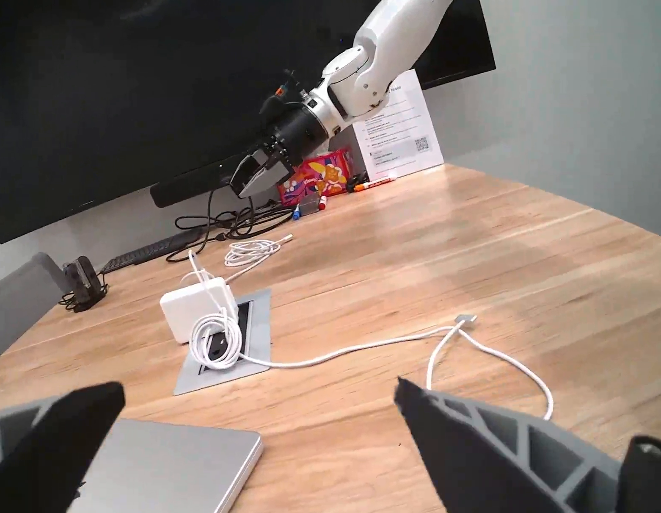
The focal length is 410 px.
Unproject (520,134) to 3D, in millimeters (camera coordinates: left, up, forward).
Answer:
(-651, 413, 1447)

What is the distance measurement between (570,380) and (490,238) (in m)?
0.328

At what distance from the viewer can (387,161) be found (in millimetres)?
1202

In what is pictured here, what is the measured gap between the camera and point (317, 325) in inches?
20.44

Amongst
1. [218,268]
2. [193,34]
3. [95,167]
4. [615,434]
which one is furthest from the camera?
[95,167]

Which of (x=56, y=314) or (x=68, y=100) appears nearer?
(x=56, y=314)

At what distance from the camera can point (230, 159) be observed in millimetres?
1182

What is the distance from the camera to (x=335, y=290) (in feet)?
1.979

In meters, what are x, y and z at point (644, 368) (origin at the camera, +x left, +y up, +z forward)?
(-0.247, -0.083, 0.309)

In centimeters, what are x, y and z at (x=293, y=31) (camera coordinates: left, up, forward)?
(8.9, 61.3, 110.4)

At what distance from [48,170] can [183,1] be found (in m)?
0.642

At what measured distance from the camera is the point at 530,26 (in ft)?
4.381

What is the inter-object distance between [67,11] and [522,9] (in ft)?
4.580

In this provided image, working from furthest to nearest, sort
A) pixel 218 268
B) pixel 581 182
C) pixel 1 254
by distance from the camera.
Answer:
pixel 581 182 > pixel 1 254 > pixel 218 268

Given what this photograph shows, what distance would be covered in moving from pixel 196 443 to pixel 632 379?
35.3cm

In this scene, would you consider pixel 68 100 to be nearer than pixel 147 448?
No

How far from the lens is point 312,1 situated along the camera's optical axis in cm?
108.7

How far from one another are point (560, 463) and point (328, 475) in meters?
0.257

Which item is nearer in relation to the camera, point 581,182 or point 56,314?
point 56,314

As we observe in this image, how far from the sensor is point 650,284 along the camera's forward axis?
0.407 metres

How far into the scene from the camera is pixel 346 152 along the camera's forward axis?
123.2 cm

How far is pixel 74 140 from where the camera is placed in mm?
1109

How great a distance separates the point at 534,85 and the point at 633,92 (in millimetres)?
431
